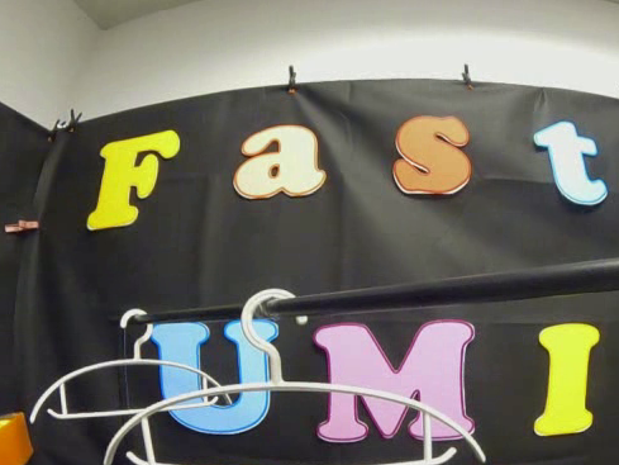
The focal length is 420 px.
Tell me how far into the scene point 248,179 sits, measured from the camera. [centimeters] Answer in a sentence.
The distance between the lens and point 248,179 is 99.9 centimeters.
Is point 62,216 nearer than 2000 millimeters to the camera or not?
yes
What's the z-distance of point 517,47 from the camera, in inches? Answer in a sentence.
Measured from the camera, point 517,47 is 51.3 inches away.
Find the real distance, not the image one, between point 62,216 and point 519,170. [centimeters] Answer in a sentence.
The distance separating point 62,216 and point 519,170 is roughly 124.5 centimeters.
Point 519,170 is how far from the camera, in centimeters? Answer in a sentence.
The distance from the camera to point 519,170 is 92.4 centimeters.
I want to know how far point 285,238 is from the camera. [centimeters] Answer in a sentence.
In this image, the depth of point 285,238 is roughly 93.3 centimeters.
